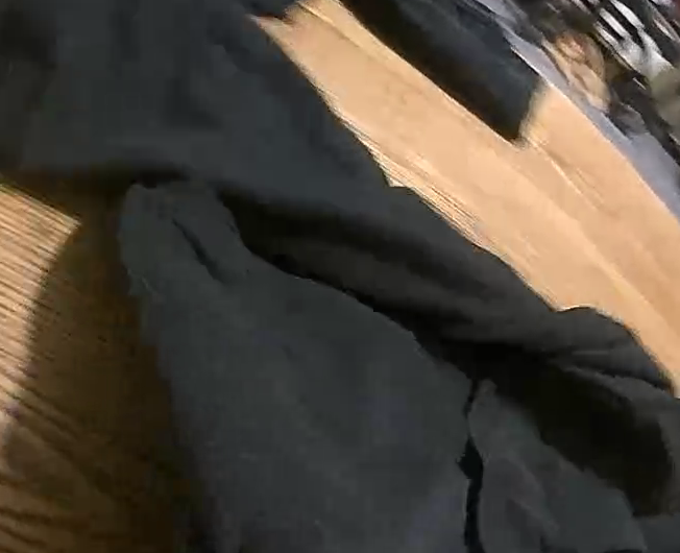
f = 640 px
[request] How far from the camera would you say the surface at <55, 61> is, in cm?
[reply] That's 21.1 centimetres.
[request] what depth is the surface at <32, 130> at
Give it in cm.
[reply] The surface at <32, 130> sits about 20.9 centimetres away.
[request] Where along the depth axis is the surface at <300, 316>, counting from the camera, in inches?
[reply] Close to 8.7 inches.
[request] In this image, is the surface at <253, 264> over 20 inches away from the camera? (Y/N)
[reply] N
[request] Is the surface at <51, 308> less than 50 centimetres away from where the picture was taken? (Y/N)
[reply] Y
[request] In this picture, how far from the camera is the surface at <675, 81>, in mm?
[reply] Its depth is about 2445 millimetres.
